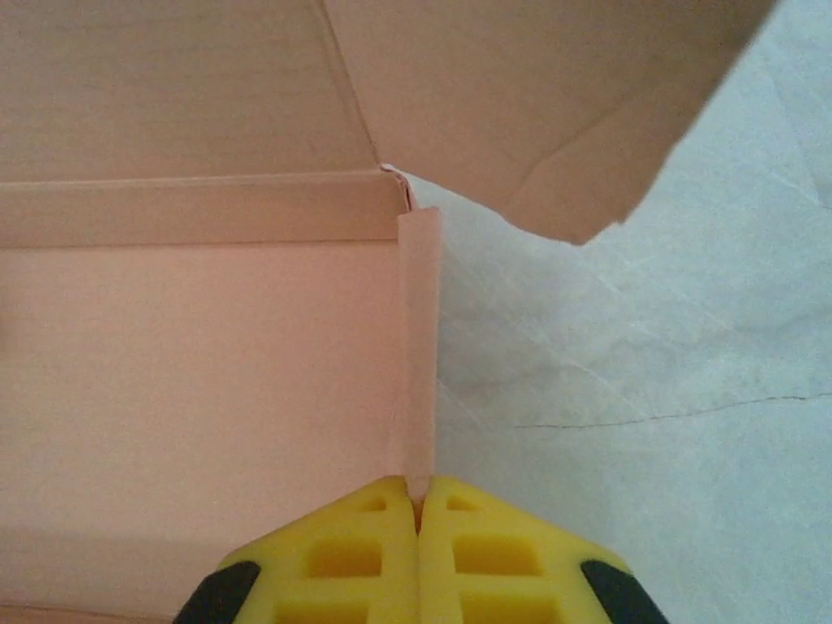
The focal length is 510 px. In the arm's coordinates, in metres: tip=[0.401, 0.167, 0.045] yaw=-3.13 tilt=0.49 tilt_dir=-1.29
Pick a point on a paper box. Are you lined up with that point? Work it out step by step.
Paper box: pixel (195, 377)
Spot straight below the gripper: (435, 459)
Offset right in the picture ≈ -0.059 m
Offset up in the picture ≈ 0.021 m
Picture right, in the arm's axes = (cos(yaw), sin(yaw)) = (cos(-3.13), sin(-3.13)) = (-1.000, -0.012)
Picture up, in the arm's axes = (-sin(yaw), cos(yaw)) = (0.012, -1.000)
Move = offset right × picture right + offset up × picture up = -0.059 × (-1.000, -0.012) + 0.021 × (0.012, -1.000) = (0.059, -0.020) m
Target = tip + move = (0.401, 0.167) + (0.059, -0.020) = (0.460, 0.147) m
Distance to move = √(0.059² + (-0.020)²) = 0.062 m
Lined up (within 0.02 m)? 0.062 ≥ 0.02, so no
